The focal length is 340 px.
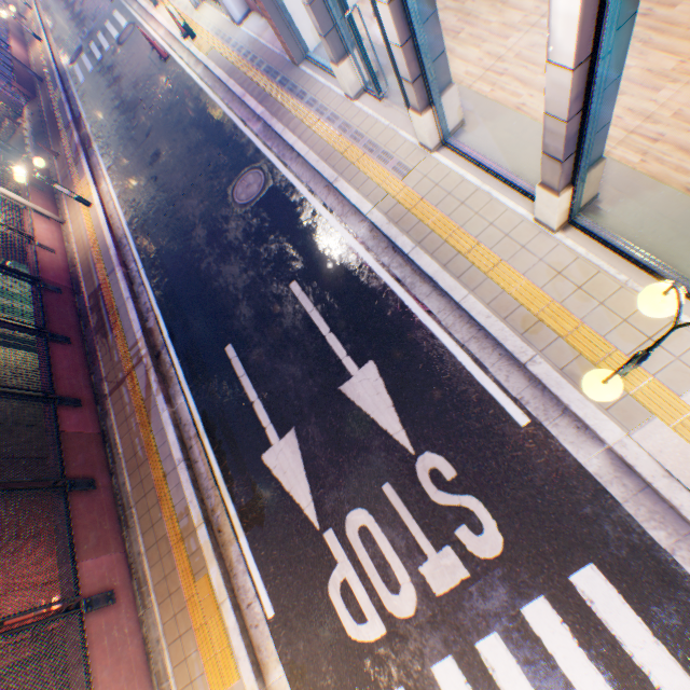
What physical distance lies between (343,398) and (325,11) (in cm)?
737

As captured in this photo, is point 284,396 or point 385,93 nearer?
point 284,396

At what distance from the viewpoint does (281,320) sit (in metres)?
7.48

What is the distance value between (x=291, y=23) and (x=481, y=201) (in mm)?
7359

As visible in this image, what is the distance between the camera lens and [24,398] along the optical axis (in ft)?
25.7

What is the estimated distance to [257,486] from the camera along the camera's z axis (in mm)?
6590

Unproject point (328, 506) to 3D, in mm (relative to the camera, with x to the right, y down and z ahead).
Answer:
(-283, 2732, 5848)

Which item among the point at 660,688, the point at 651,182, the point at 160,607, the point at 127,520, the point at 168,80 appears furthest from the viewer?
the point at 168,80

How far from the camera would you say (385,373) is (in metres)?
6.05

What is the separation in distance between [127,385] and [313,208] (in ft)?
21.5

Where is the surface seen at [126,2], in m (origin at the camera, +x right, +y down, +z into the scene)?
(-12.19, -19.12, 19.27)

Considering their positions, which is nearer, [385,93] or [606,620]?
[606,620]

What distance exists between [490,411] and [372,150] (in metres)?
5.85

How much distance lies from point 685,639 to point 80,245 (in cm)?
1743

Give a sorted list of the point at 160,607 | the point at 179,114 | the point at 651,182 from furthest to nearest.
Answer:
the point at 179,114 → the point at 160,607 → the point at 651,182

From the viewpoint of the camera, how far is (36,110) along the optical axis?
2016cm

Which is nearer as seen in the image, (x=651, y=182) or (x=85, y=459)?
(x=651, y=182)

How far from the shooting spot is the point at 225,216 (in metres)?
9.47

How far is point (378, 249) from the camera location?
6844 millimetres

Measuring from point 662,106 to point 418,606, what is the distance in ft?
26.4

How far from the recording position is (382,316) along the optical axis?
21.0ft

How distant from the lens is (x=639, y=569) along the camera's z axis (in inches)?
156

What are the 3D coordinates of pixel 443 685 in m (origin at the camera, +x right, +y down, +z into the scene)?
(1.28, 4.41, 4.48)
